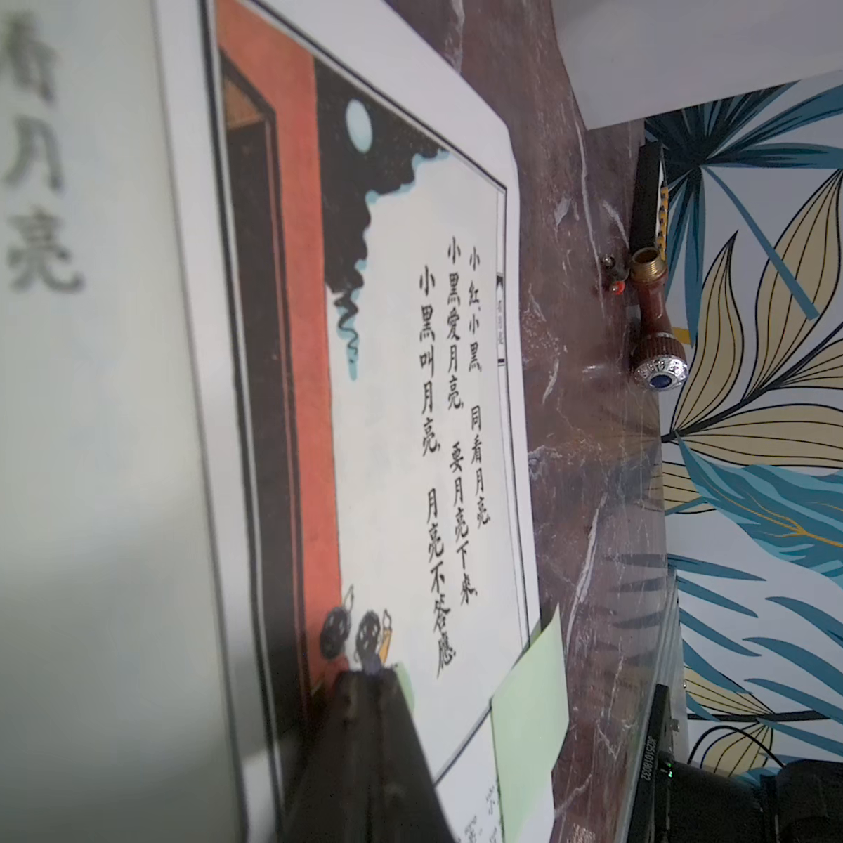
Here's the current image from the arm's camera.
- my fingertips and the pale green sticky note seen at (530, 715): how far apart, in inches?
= 5.0
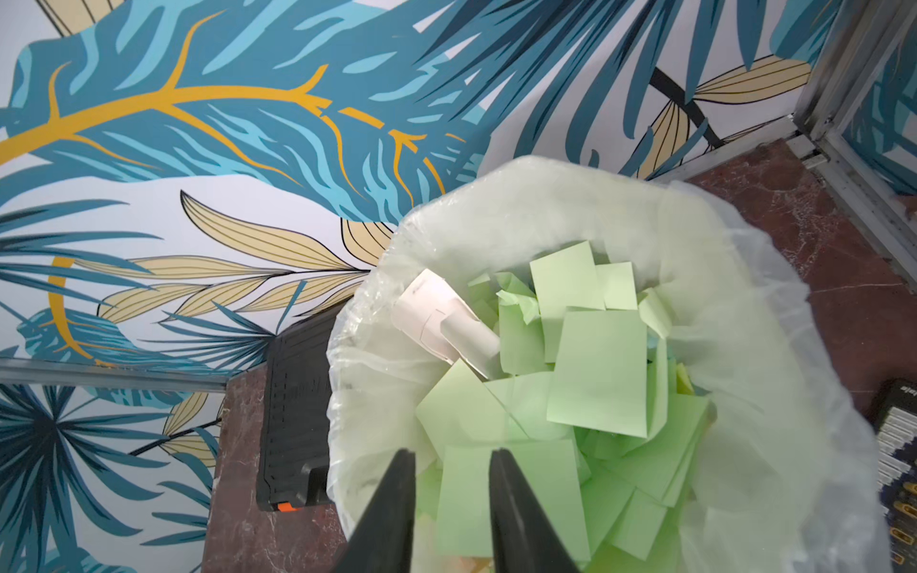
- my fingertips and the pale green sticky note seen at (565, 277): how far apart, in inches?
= 6.8
